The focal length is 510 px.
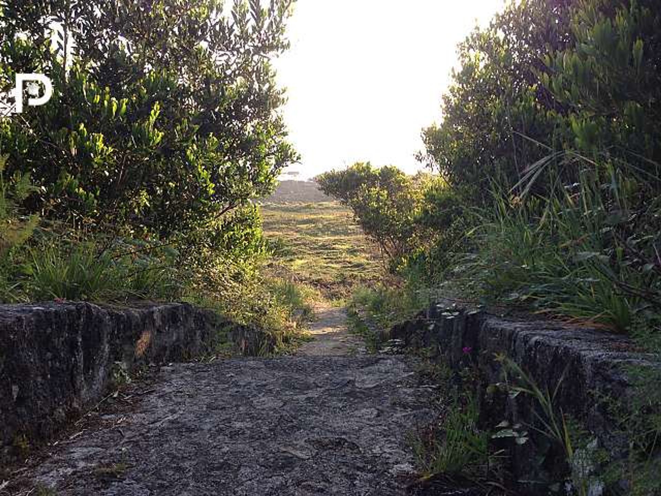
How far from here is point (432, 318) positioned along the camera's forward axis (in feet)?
14.0

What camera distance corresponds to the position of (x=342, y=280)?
22.9 meters

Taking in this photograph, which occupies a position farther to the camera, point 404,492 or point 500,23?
point 500,23

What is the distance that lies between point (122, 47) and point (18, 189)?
353 cm

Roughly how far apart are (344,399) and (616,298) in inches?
69.1

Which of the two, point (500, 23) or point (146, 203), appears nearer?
point (146, 203)

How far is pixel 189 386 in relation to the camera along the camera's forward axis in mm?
3547

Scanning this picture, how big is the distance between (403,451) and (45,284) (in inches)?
97.5

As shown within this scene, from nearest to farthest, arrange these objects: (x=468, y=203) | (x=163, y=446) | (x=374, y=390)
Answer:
1. (x=163, y=446)
2. (x=374, y=390)
3. (x=468, y=203)

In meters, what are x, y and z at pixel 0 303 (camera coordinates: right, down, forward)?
(-1.89, 0.32, 2.91)

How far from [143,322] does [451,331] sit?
2.23 metres

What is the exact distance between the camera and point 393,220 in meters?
16.1

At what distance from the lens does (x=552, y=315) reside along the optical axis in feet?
8.89

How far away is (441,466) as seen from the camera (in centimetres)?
223

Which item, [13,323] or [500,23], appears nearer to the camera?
[13,323]

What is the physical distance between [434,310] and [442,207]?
4.49m

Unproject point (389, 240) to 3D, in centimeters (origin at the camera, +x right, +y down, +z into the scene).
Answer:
(198, -24, 1716)

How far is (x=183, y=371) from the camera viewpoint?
392 centimetres

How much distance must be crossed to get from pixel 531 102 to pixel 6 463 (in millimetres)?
5898

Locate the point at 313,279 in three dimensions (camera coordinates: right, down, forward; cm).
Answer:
(-76, 141, 2269)

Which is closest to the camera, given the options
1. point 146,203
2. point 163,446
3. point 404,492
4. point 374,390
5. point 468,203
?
point 404,492

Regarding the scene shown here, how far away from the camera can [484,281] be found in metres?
3.53

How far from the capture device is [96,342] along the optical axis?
3021 millimetres
